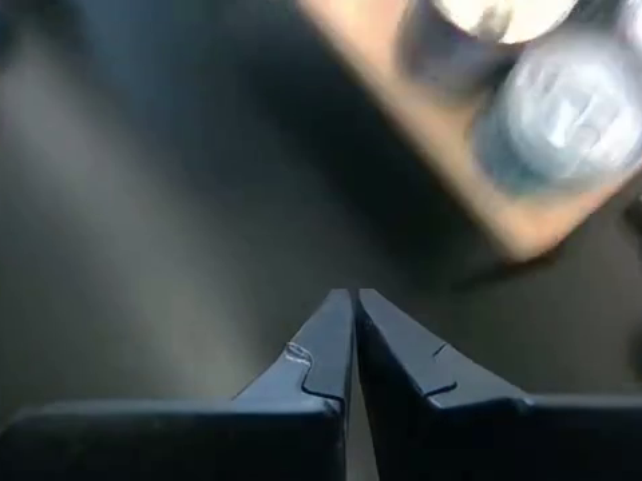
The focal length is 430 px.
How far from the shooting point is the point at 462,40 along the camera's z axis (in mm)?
235

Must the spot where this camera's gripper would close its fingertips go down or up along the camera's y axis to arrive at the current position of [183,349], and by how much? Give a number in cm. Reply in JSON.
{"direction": "down", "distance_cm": 8.1}

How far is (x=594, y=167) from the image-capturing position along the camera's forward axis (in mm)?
236

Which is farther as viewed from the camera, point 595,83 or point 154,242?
point 154,242

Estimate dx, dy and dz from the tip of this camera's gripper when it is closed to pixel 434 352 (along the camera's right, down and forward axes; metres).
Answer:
(0.008, 0.000, -0.037)

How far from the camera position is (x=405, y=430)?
0.07 metres

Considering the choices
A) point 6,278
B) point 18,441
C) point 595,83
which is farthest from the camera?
point 6,278

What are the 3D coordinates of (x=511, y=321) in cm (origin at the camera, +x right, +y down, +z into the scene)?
(18.7, 8.0, 42.4)

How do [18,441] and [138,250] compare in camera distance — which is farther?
[138,250]

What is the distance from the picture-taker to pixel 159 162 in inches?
17.20

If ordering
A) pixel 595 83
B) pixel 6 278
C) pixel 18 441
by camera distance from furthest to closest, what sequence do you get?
pixel 6 278
pixel 595 83
pixel 18 441

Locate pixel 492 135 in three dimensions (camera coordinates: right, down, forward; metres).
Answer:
(0.103, -0.063, 0.259)

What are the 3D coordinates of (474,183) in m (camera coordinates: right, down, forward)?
(0.102, -0.038, 0.288)

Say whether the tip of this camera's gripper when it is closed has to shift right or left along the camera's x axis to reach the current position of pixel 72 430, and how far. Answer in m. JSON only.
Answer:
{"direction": "left", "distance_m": 0.030}

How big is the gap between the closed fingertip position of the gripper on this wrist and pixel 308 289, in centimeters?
31.1

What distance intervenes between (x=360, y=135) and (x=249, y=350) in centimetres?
24.6

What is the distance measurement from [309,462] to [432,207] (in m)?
0.43

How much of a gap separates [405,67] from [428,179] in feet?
0.56

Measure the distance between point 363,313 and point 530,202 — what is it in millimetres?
243

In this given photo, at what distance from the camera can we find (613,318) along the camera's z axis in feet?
1.42

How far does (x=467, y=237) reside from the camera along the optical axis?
0.44m

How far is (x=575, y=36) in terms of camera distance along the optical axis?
0.26 metres

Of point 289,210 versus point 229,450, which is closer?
point 229,450

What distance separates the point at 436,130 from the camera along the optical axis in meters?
0.30

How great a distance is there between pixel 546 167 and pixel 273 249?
0.844 ft

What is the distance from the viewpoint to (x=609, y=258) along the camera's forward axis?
0.45 metres

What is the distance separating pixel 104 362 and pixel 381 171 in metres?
0.32
